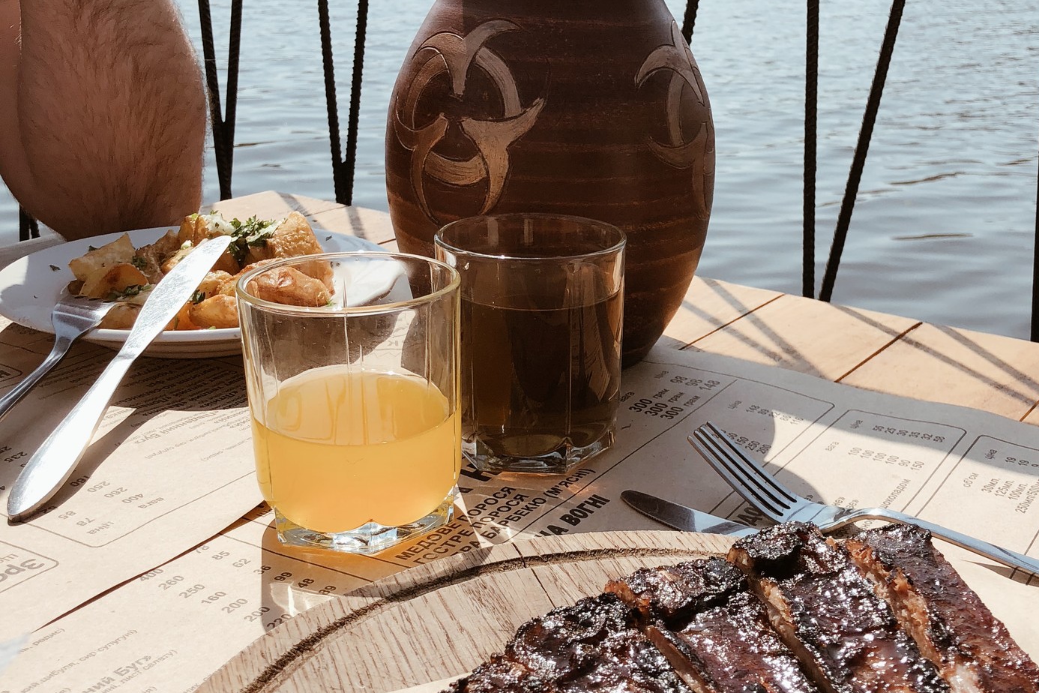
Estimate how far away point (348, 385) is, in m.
0.459
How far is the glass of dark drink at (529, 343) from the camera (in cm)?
52.7
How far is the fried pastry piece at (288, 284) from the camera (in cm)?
52.0
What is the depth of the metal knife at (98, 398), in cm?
52.1
